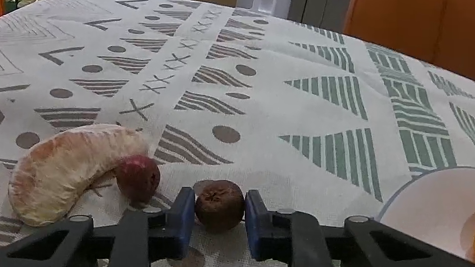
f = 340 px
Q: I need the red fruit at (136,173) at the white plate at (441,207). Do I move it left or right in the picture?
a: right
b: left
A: a: right
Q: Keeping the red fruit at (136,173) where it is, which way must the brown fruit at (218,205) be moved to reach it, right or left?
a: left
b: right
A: a: left
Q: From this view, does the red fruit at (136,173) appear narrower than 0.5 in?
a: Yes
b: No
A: b: No
